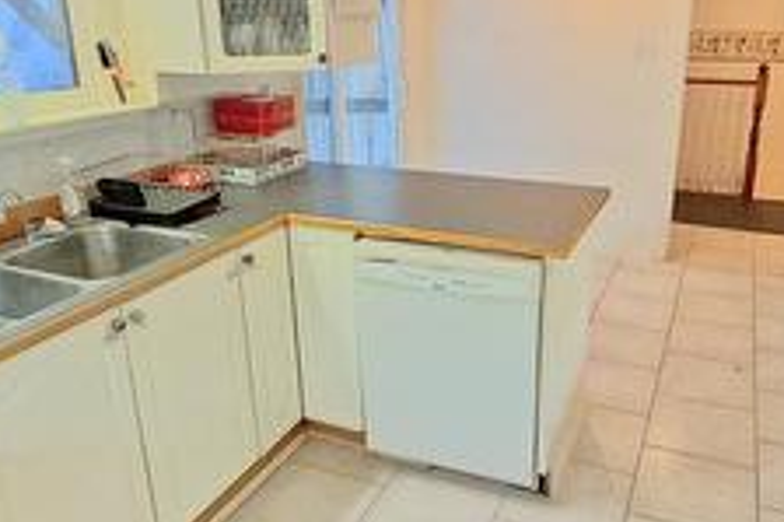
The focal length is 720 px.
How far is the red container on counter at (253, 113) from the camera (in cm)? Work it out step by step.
Edges: (209, 115), (297, 115)
Physical size ≈ 33.7 cm
Apparent size = 297 - 209 = 88 px
Distance from the camera = focal length × physical size / apparent size = 720 × 33.7 / 88 = 275.7 cm
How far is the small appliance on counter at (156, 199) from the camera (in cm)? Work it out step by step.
Edges: (89, 210), (218, 187)
Physical size ≈ 39.7 cm
Apparent size = √((218 - 89)² + (210 - 187)²) = 131 px
Distance from the camera = focal length × physical size / apparent size = 720 × 39.7 / 131 = 218.2 cm
